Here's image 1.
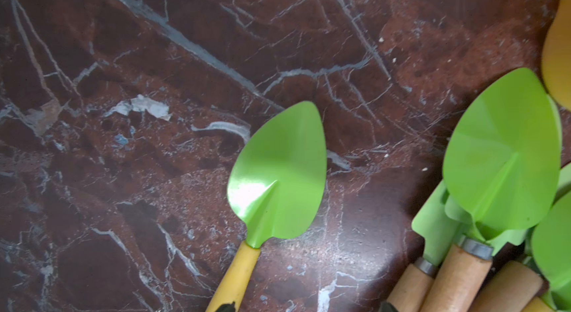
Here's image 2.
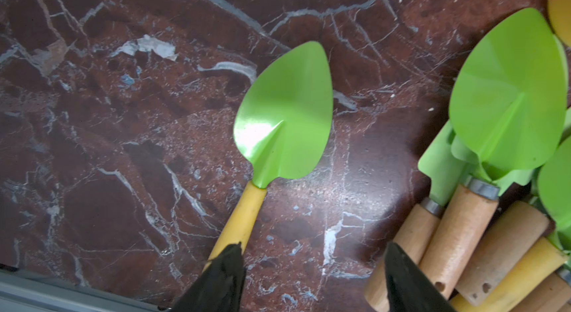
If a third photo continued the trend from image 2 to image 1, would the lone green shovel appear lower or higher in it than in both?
Lower.
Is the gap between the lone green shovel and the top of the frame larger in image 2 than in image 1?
No.
